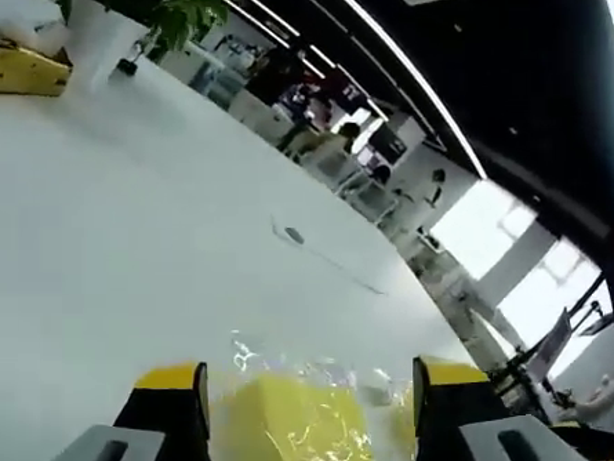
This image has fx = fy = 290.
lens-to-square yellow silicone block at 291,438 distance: 13 cm
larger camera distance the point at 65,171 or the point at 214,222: the point at 214,222
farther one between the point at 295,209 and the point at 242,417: the point at 295,209
